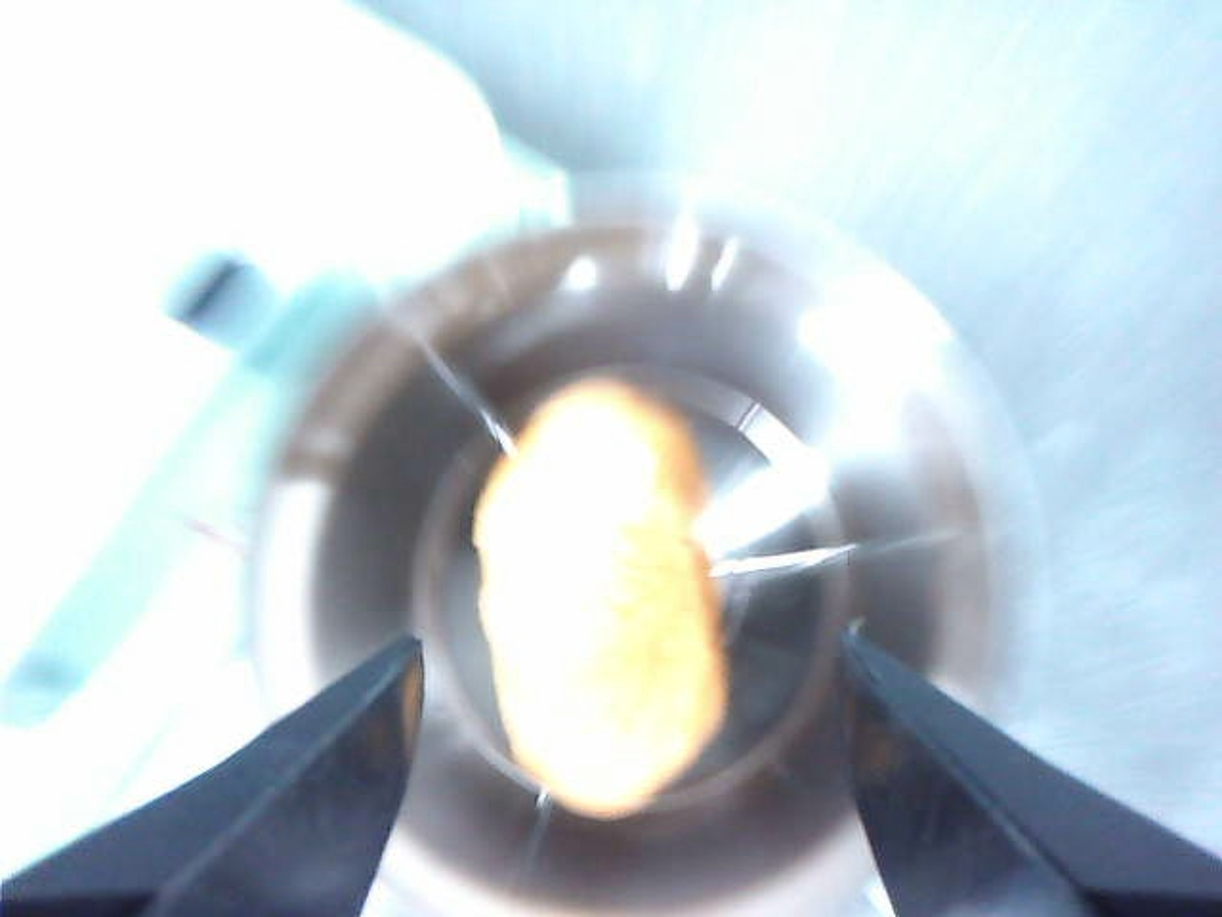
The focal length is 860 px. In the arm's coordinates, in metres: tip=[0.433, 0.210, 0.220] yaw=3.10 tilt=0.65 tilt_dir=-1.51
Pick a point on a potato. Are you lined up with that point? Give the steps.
Potato: at (598, 593)
Going straight down, the gripper lands at: (647, 673)
Gap right in the picture ≈ -0.010 m
Gap up in the picture ≈ 0.015 m
Picture right, in the arm's axes = (cos(yaw), sin(yaw)) = (cos(3.10), sin(3.10)) = (-0.999, 0.042)
Picture up, in the arm's axes = (-sin(yaw), cos(yaw)) = (-0.042, -0.999)
Move = gap right · picture right + gap up · picture up = -0.010 · (-0.999, 0.042) + 0.015 · (-0.042, -0.999) = (0.009, -0.015) m
New position = tip + move = (0.433, 0.210) + (0.009, -0.015) = (0.442, 0.195) m
Length of the move = √(0.009² + (-0.015)²) = 0.017 m
Lined up (within 0.02 m)? 0.017 < 0.02, so yes
